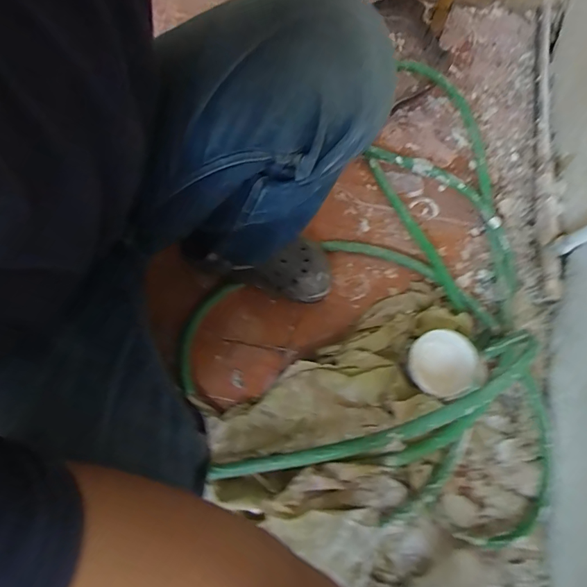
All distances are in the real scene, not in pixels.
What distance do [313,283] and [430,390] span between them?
23.3 cm

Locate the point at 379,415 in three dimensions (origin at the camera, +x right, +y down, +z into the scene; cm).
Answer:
(13.0, 18.3, 61.2)

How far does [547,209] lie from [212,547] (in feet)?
2.47

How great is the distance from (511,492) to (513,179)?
0.57m

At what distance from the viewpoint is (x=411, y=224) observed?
2.441ft

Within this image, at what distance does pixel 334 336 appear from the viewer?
0.70 meters

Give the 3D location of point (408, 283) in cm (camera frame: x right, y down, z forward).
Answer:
(20.5, -1.8, 72.7)

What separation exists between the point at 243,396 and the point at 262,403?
36 mm

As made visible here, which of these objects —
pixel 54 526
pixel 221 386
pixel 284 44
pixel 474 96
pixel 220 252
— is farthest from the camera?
pixel 474 96

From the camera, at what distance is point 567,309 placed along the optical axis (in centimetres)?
66.6

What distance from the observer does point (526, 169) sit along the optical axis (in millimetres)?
798

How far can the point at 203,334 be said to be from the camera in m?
0.69

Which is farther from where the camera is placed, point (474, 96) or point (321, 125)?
point (474, 96)

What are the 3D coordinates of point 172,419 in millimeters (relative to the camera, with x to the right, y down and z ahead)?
(-94, 98, 316)

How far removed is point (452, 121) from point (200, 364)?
69.0cm

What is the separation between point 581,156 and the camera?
0.73 m

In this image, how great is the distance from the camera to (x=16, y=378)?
0.890 feet

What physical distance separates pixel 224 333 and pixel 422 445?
0.36m

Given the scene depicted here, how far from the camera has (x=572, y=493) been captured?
22.47 inches

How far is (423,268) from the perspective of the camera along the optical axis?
0.73m

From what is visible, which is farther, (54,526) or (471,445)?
(471,445)

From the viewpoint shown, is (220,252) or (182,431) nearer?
(182,431)

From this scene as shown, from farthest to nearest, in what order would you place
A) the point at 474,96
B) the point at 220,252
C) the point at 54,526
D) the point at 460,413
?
the point at 474,96
the point at 220,252
the point at 460,413
the point at 54,526
